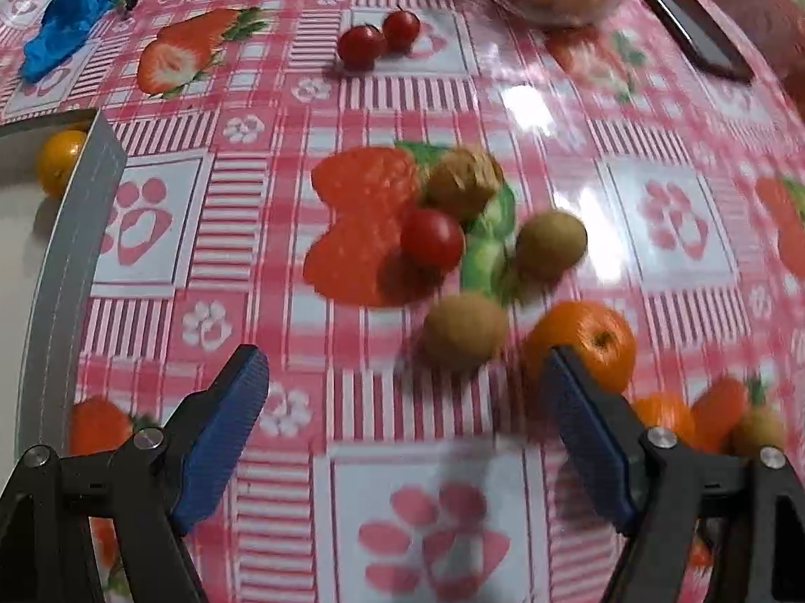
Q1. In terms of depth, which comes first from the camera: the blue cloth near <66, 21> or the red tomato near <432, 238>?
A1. red tomato

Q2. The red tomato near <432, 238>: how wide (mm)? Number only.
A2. 22

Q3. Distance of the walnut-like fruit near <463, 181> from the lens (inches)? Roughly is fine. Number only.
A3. 6

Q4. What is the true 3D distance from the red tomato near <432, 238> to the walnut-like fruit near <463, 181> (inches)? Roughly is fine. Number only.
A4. 1

